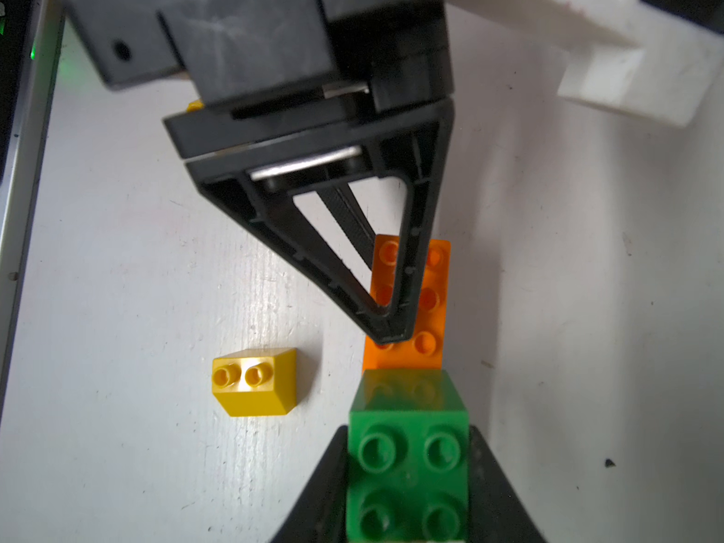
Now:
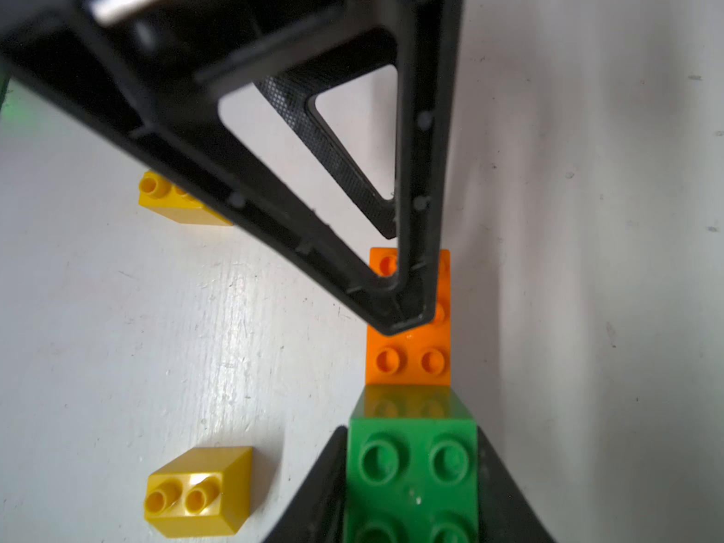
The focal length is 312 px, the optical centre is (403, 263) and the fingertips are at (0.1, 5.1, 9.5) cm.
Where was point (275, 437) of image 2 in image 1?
[315, 340]
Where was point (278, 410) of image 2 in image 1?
[316, 317]
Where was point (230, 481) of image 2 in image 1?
[280, 368]
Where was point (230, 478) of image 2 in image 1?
[280, 365]
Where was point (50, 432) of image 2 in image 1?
[126, 337]
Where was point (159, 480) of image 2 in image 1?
[222, 363]
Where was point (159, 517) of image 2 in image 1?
[224, 392]
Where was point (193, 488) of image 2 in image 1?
[250, 367]
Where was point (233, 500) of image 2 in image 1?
[283, 385]
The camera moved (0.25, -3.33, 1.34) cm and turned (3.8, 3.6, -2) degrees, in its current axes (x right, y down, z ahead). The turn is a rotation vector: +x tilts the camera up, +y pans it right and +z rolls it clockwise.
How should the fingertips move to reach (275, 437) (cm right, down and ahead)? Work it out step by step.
Match in image 1: (315, 340)
Lens distortion: small
Corrected for the turn = (315, 340) rotated by (-3.8, -3.6, 2) degrees = (288, 361)
Disparity in y = 361 − 437 = -76 px
Pixels from centre = 361 − 263 = 98 px
Depth = (focal length × move down − pixels from centre × move ahead) ÷ disparity = (312 × (-3.33) − 98 × 1.34) ÷ (-76) = (-1038.96 − 131.32) ÷ (-76) = -1170.28 ÷ (-76) = 15.4 cm
Right of the camera ≈ -6.4 cm
Down from the camera ≈ 8.0 cm
Offset = (right, down, depth) − fingertips = (-6.4, 8.0, 15.4) − (0.1, 5.1, 9.5) = (-6.5, 2.9, 5.9) cm
Between the fingers? no
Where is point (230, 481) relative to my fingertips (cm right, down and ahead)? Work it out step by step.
Match in image 1: (280, 368)
Lens distortion: small
Corrected for the turn = (280, 368) rotated by (-3.8, -3.6, 2) degrees = (249, 390)
Disparity in y = 390 − 481 = -91 px
Pixels from centre = 390 − 263 = 127 px
Depth = (focal length × move down − pixels from centre × move ahead) ÷ disparity = (312 × (-3.33) − 127 × 1.34) ÷ (-91) = (-1038.96 − 170.18) ÷ (-91) = -1209.14 ÷ (-91) = 13.3 cm
Right of the camera ≈ -7.4 cm
Down from the camera ≈ 8.7 cm
Offset = (right, down, depth) − fingertips = (-7.4, 8.7, 13.3) − (0.1, 5.1, 9.5) = (-7.5, 3.6, 3.8) cm
Between the fingers? no
